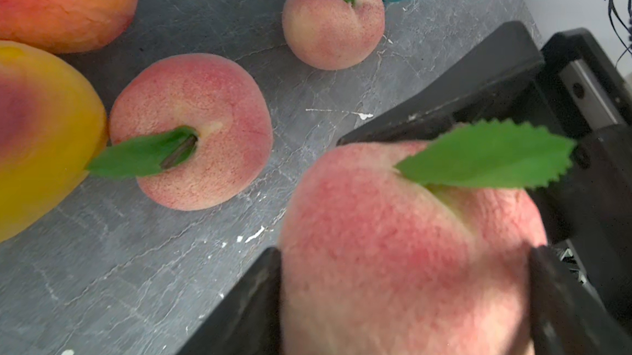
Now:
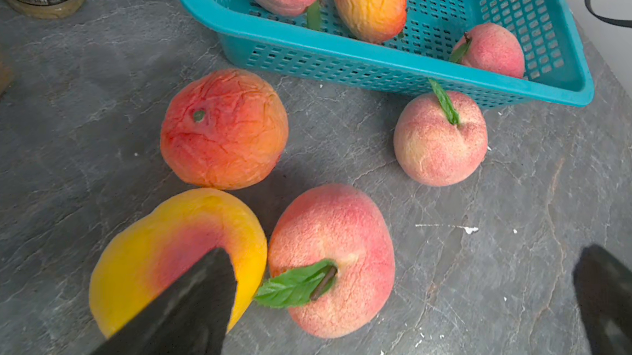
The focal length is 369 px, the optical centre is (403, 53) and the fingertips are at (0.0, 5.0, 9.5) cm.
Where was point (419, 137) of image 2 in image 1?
[308, 12]
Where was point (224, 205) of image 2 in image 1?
[30, 59]
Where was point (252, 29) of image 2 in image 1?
out of view
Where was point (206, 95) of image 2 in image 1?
out of view
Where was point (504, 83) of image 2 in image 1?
out of view
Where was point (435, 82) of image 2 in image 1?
out of view
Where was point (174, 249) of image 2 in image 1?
out of view
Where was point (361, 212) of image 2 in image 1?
[227, 78]
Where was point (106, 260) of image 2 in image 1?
out of view
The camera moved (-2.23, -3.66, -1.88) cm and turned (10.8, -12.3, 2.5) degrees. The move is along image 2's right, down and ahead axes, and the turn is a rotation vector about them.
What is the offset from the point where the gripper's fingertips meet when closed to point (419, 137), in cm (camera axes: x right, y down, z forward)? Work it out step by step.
In image 1: (308, 12)
Lens distortion: small, but non-square pixels can throw off triangulation
Estimated depth: about 28.4 cm
Right of the camera: about 1.3 cm
Down from the camera: about 6.0 cm
From the fingertips = (right, down, depth) - fingertips = (1.3, 6.0, 28.4) - (0.0, 5.0, 9.5) = (1.3, 1.0, 18.9) cm
Is that point where the fingertips would close? no
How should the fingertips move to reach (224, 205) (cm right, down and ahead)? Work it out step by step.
In image 1: (30, 59)
Lens distortion: small, but non-square pixels can throw off triangulation
Estimated depth: about 19.5 cm
Right of the camera: about -9.5 cm
Down from the camera: about 7.5 cm
From the fingertips = (right, down, depth) - fingertips = (-9.5, 7.5, 19.5) - (0.0, 5.0, 9.5) = (-9.5, 2.5, 10.0) cm
Is that point where the fingertips would close? no
